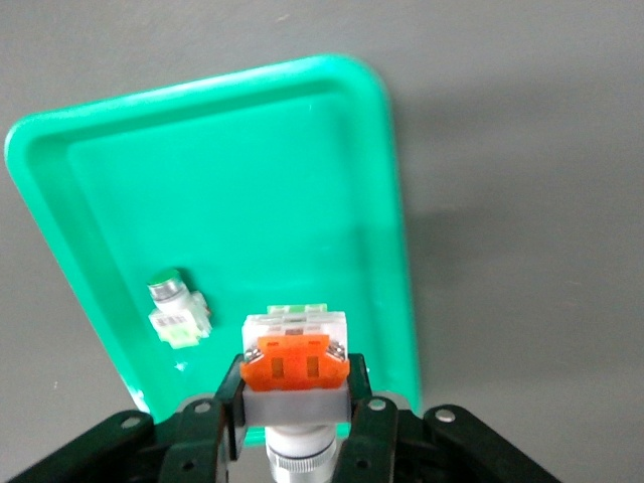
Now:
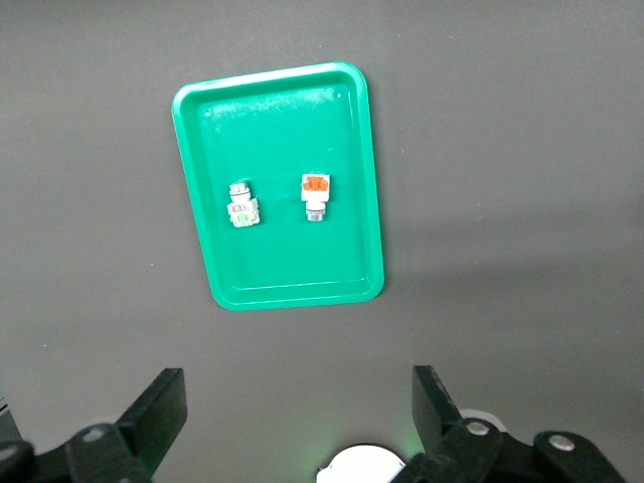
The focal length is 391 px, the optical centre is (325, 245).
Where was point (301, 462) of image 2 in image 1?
out of view
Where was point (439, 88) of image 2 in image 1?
[519, 88]
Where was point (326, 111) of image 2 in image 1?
[304, 143]
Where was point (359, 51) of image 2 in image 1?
[362, 24]
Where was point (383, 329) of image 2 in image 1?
hidden
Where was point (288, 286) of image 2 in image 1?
hidden
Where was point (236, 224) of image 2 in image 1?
[173, 344]
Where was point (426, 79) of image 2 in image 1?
[495, 74]
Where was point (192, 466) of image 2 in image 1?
out of view
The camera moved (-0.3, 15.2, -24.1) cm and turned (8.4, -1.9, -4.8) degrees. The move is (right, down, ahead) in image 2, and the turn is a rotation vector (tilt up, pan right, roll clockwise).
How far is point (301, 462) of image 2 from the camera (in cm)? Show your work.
In image 1: out of view, so can't triangulate
Depth ~ 72.3 cm
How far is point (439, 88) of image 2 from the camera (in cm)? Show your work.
In image 1: (519, 88)
Lens distortion: small
Corrected for the turn = (519, 88) rotated by (-8.4, 1.9, 4.8) degrees = (536, 166)
Disparity in x = 536 - 439 = 97 px
Pixels from centre = 536 - 325 = 211 px
Depth = (focal length * move right - pixels from centre * move ahead) / disparity = (391 * (-0.3) - 211 * (-24.1)) / 97 = (-117.3 - (-5085.1)) / 97 = 4967.8 / 97 = 51.2 cm
